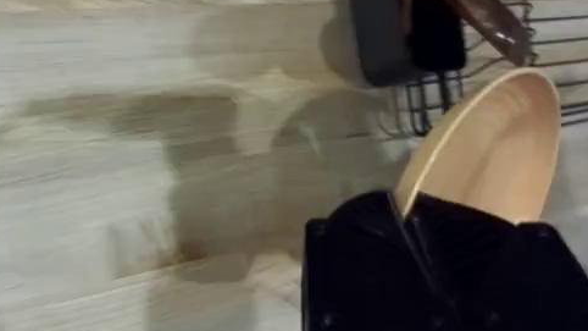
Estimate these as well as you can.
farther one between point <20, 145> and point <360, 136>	point <360, 136>
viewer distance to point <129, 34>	39.5 cm
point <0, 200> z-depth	35.7 cm
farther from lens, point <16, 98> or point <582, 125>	point <582, 125>
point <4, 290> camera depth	35.5 cm
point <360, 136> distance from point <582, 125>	33.1 cm
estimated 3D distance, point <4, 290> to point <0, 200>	7.2 cm
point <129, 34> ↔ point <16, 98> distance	10.6 cm
